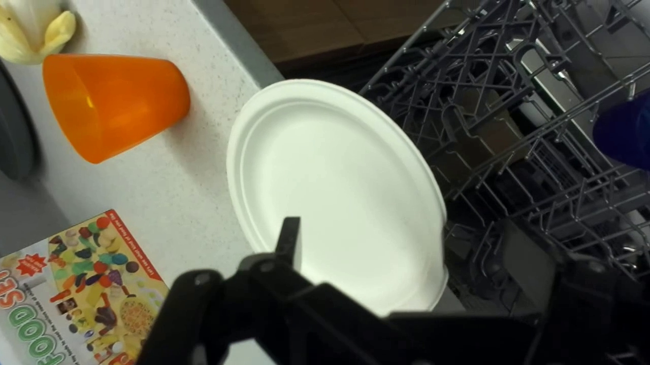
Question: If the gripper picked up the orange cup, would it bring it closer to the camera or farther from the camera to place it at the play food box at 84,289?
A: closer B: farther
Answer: B

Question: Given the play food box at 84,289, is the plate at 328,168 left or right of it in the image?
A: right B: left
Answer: A

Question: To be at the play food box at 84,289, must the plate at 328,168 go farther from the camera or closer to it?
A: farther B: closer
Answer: A

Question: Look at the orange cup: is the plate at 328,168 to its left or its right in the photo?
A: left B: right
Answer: B

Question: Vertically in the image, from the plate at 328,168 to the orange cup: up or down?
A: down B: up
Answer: B

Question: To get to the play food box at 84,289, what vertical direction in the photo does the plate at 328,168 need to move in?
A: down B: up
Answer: A

